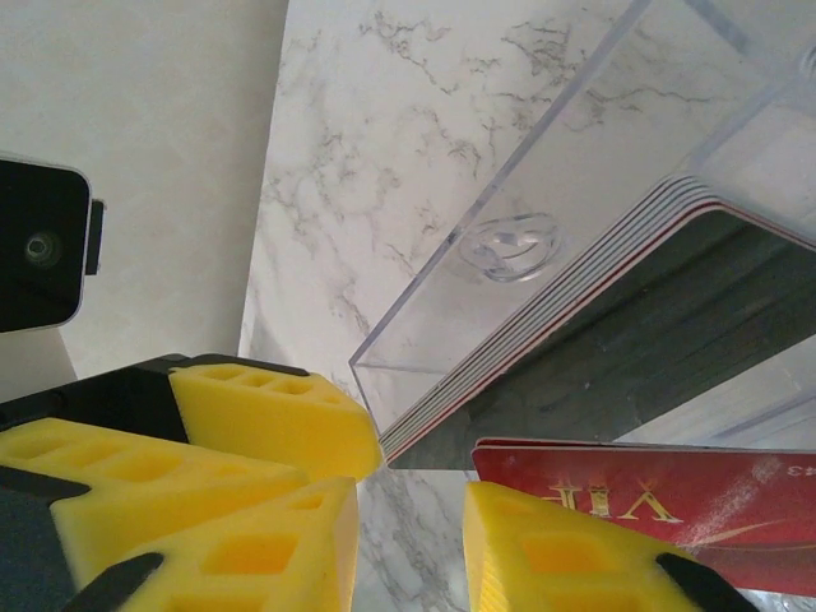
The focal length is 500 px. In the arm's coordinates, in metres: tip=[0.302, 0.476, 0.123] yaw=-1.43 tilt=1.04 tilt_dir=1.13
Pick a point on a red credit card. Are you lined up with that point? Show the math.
Red credit card: at (737, 509)
Spot straight below the gripper: (694, 440)
Gap right in the image: about 0.035 m
Gap up in the image: about -0.001 m
Image right, in the arm's axes = (cos(yaw), sin(yaw)) = (cos(-1.43), sin(-1.43)) = (0.140, -0.990)
Image up, in the arm's axes = (-sin(yaw), cos(yaw)) = (0.990, 0.140)
Move = gap right * image right + gap up * image up = 0.035 * (0.140, -0.990) + (-0.001) * (0.990, 0.140) = (0.004, -0.035) m
New position = tip + move = (0.302, 0.476) + (0.004, -0.035) = (0.306, 0.441) m
Length of the move = sqrt(0.004^2 + (-0.035)^2) = 0.035 m
Lined up (within 0.02 m)? 0.035 >= 0.02, so no
